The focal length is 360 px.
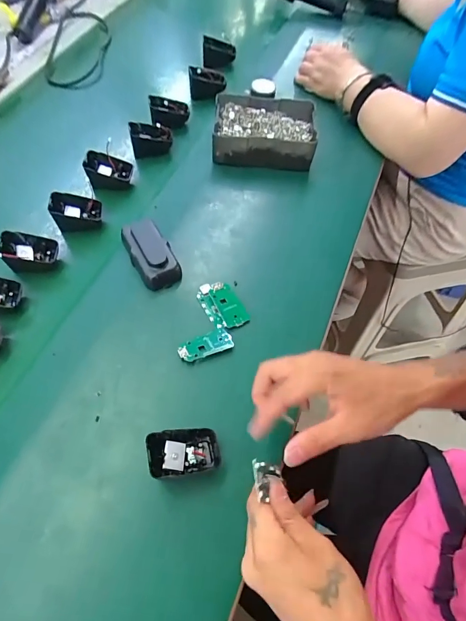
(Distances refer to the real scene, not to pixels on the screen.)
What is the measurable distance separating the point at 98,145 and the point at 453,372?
0.905 metres

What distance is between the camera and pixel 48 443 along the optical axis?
34.0 cm

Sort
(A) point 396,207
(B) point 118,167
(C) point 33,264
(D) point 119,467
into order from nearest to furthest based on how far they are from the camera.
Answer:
(D) point 119,467 → (C) point 33,264 → (B) point 118,167 → (A) point 396,207

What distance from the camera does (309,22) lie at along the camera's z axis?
3.398 feet

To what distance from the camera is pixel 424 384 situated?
292 millimetres

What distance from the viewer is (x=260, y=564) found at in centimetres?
21.9

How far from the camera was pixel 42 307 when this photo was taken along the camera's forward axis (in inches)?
18.08

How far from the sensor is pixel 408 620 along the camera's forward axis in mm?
354

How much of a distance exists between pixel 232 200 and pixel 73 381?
1.167 ft

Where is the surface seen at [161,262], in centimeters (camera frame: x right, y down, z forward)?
(-9.2, -5.1, 46.2)

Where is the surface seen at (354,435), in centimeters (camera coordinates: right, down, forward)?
(9.5, 10.2, 27.1)

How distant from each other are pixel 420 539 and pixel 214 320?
0.351m

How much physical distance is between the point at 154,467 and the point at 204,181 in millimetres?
458

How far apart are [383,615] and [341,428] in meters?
0.309

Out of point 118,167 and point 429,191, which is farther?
point 429,191

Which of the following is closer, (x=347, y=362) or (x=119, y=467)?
(x=347, y=362)

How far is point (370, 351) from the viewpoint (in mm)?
1070

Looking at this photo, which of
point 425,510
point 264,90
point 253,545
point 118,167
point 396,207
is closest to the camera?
point 253,545

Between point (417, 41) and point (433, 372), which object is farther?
point (417, 41)

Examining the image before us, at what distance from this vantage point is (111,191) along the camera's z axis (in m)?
0.588

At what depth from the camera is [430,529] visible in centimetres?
37.9

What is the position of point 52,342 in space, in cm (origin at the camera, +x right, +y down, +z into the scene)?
(-21.6, 4.5, 41.6)

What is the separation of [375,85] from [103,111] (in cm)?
56.6
